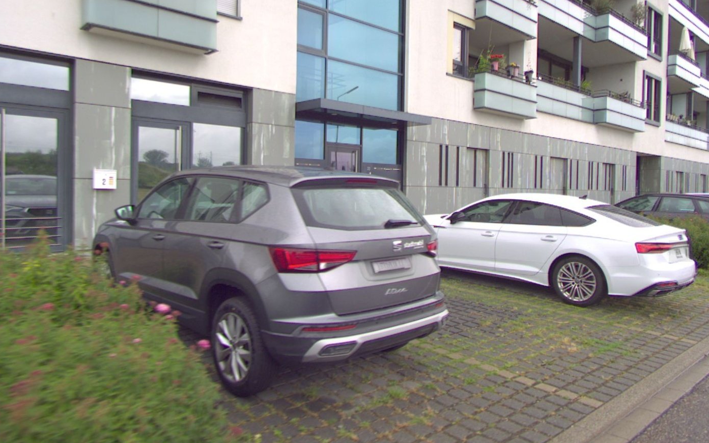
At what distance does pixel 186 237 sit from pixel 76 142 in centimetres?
568

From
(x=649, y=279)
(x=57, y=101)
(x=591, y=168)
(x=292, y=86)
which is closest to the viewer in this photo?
(x=649, y=279)

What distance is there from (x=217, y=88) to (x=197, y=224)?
22.8ft

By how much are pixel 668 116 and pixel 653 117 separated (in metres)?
2.35

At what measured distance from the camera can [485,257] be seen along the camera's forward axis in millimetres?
7805

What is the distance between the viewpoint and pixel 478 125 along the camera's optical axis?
653 inches

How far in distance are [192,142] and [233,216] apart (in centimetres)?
678

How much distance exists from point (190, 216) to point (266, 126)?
22.5 ft

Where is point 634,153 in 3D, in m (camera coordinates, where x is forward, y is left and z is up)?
(26.26, -14.15, 3.37)

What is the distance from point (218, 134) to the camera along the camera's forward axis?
1051 centimetres

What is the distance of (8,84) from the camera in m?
7.74

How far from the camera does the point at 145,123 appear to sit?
931cm

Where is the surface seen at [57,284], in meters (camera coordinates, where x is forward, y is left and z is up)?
(6.32, 3.80, -0.78)

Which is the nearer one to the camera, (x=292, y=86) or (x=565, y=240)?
(x=565, y=240)

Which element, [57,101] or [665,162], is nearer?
[57,101]

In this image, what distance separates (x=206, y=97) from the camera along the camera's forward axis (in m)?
10.3

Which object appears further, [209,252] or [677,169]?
[677,169]

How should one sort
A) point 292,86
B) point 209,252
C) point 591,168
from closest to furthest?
point 209,252 → point 292,86 → point 591,168

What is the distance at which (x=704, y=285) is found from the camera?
842cm

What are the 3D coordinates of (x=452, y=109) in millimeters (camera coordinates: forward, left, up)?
(15518, -2975, 3319)

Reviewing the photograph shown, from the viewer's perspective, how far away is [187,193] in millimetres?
4349

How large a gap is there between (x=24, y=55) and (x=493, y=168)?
13848mm

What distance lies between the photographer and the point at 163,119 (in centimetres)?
960
